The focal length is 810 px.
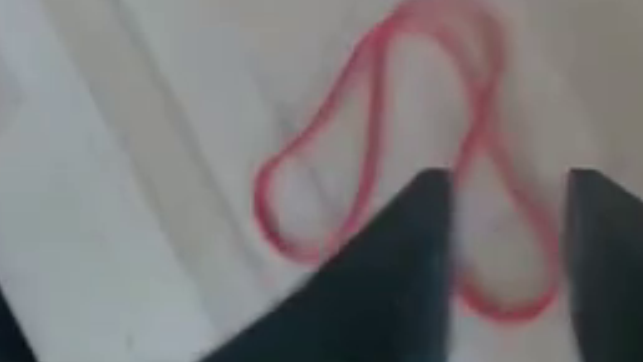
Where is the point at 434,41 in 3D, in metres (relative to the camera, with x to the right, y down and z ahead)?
(0.026, -0.031, 0.180)

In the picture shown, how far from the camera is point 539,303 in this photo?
182 mm

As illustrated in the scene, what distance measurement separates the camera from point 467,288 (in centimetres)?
18.9

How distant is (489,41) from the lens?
0.17 m

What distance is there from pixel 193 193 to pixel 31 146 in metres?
0.06

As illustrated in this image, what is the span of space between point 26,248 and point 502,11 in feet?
0.53

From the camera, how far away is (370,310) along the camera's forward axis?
6.6 cm

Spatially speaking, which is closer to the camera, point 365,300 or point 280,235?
point 365,300

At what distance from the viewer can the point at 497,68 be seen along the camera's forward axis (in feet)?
0.57

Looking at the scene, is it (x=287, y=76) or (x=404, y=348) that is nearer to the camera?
(x=404, y=348)

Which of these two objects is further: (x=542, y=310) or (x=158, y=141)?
(x=158, y=141)

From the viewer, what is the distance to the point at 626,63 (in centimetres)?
16.0

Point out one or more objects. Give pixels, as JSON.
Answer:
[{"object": "thin twisted red rubber band", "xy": [377, 101]}]

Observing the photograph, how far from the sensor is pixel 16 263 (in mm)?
260

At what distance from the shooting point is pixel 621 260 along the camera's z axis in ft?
0.27

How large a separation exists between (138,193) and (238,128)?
0.126 ft

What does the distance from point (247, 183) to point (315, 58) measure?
0.126 feet

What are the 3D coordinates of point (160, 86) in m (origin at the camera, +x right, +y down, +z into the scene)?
(-0.042, -0.025, 0.220)
